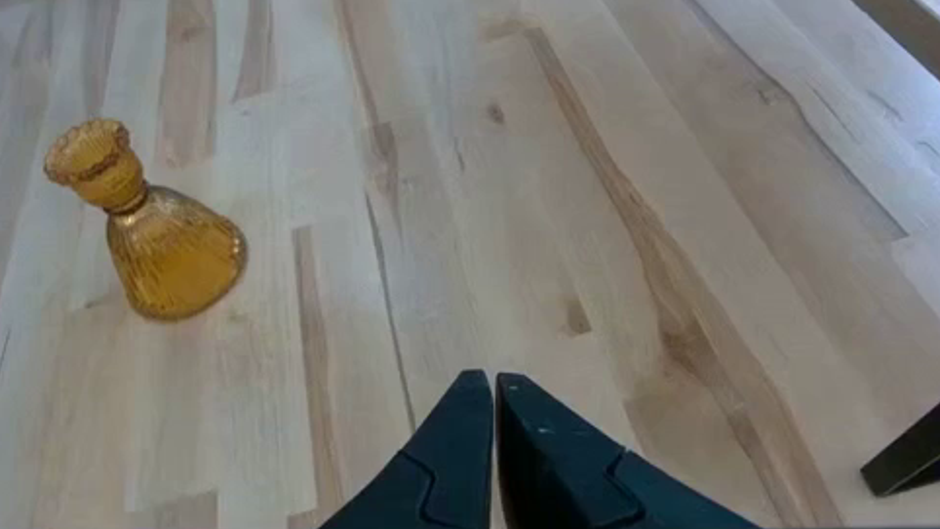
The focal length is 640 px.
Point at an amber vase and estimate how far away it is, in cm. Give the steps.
Location: (176, 244)
Edge pixels: (59, 141), (217, 299)
Span in pixels = √((217 - 59)² + (299 - 141)²) = 223 px
Physical span ≈ 10.0 cm
Depth = focal length × physical span / span in pixels = 640 × 10.0 / 223 = 28.7 cm
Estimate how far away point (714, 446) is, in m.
0.243
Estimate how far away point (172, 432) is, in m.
0.292
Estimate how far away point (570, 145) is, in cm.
34.3
